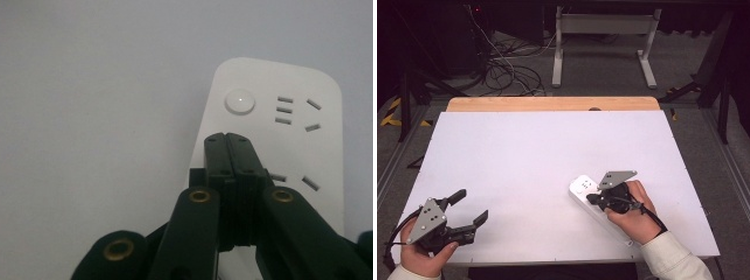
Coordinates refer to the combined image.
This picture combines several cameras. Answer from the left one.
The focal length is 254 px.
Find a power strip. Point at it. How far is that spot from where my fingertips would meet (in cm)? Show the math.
Where the fingertips would meet: pixel (216, 154), depth: about 11.2 cm
Power strip: pixel (299, 134), depth: about 11.8 cm
Ahead = object depth - fingertip depth = 11.8 - 11.2 = 0.6 cm
Right of the fingertips: about 3.9 cm
Down from the fingertips: about -0.9 cm
Straight-line distance = sqrt(ahead^2 + right^2 + down^2) = sqrt(0.6^2 + 3.9^2 + (-0.9)^2) = 4.0 cm
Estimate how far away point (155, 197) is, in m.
0.138
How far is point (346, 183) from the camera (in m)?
0.142
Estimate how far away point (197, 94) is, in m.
0.170
